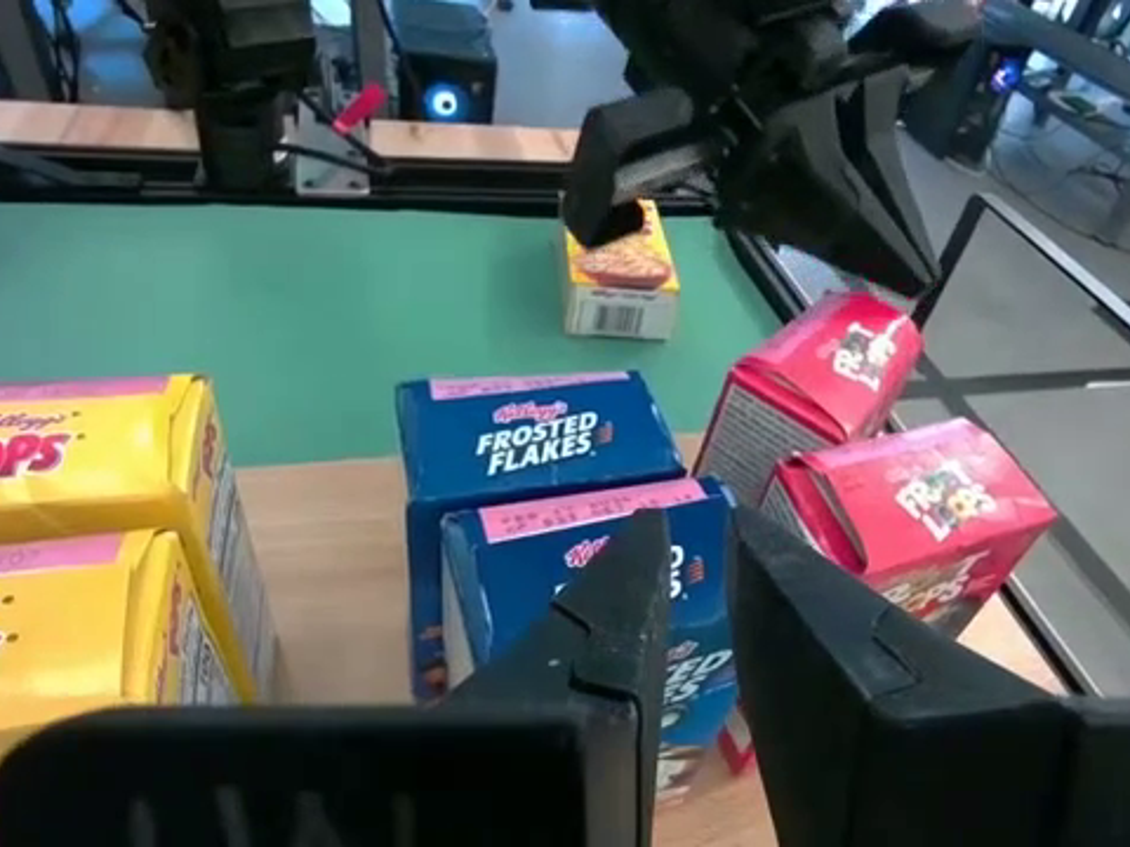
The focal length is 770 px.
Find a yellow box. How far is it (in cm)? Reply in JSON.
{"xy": [620, 274], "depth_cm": 49.7}
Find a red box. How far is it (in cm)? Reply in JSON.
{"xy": [813, 389], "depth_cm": 23.1}
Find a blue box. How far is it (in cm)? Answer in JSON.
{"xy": [519, 549], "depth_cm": 17.0}
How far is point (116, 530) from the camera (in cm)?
16.9
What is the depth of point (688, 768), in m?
0.229
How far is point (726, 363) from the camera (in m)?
0.515
